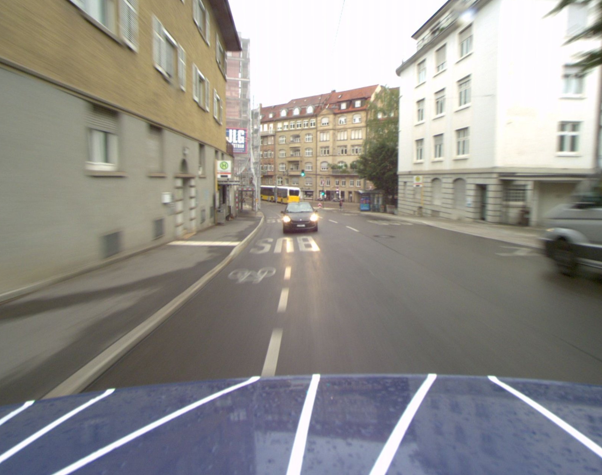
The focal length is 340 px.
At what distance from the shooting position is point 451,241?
12780mm

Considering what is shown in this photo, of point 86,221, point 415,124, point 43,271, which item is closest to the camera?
point 43,271

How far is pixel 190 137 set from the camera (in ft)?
44.2

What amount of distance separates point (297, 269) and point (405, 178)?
2717 cm

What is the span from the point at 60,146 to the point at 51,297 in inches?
101

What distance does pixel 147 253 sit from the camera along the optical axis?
9.63 metres

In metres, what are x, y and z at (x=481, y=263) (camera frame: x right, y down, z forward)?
(11.31, 1.59, 21.18)

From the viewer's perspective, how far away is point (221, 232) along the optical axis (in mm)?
16156

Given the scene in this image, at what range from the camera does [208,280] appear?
7.33 meters

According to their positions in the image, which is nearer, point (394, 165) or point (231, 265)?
point (231, 265)

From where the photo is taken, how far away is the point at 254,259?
33.3 ft

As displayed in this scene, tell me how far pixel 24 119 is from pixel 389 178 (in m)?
37.6

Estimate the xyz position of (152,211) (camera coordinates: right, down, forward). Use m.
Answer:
(-4.26, -0.80, 10.13)

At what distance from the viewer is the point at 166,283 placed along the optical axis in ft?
22.8

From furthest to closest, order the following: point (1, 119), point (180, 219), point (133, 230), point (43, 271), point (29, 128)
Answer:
point (180, 219)
point (133, 230)
point (43, 271)
point (29, 128)
point (1, 119)

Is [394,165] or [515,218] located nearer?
[515,218]

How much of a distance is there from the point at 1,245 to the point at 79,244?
1759mm

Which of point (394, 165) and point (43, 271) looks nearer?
point (43, 271)

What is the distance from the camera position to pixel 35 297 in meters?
5.69

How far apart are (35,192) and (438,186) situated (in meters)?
26.1

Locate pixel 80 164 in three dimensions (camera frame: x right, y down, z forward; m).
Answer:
(-4.23, -1.44, 6.73)

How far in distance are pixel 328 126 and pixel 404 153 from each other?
4650cm

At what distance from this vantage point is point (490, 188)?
64.7 ft
